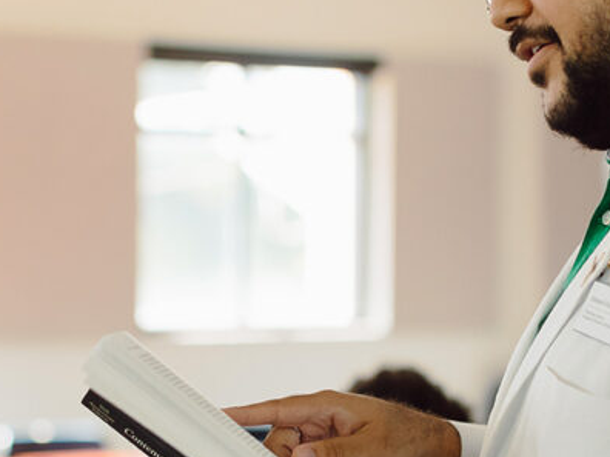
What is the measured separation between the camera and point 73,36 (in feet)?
25.8

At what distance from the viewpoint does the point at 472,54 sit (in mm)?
9058

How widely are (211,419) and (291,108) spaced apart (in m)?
7.58

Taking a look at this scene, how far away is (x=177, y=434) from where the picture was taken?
112 centimetres

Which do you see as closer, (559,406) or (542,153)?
(559,406)

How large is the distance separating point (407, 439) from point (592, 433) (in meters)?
0.34

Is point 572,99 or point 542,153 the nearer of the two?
point 572,99

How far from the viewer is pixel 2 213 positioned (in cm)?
764

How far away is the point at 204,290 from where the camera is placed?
8.52 m

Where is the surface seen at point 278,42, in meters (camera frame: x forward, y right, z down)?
(8.47, -0.16, -1.11)

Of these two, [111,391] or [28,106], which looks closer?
[111,391]

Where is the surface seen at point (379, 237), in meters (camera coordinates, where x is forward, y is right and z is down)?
(8.84, 0.47, 0.06)

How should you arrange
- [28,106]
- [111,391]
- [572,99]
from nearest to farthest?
[111,391] < [572,99] < [28,106]

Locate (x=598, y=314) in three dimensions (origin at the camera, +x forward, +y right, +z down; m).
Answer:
(1.23, 0.25, 0.07)

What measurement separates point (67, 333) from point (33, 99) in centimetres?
130

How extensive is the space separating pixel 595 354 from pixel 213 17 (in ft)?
23.7

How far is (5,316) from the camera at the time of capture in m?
7.64

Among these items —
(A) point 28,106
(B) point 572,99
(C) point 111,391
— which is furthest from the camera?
(A) point 28,106

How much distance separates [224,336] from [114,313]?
0.73 metres

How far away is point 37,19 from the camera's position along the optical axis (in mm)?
7792

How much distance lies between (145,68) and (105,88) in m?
0.37

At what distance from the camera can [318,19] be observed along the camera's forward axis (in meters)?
8.62

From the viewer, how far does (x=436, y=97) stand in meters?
8.91
